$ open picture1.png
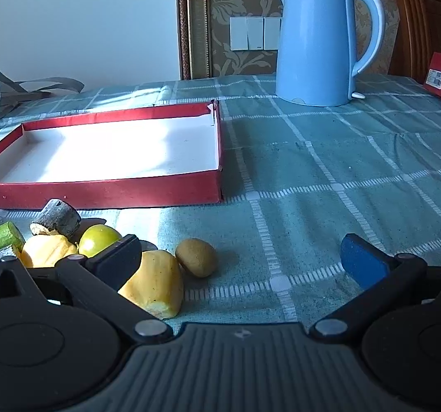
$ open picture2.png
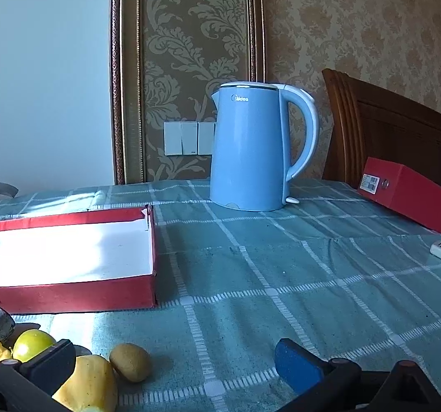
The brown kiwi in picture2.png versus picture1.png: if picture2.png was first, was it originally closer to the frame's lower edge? yes
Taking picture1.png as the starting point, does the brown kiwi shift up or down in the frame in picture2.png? down
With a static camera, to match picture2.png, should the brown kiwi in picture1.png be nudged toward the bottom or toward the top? toward the bottom
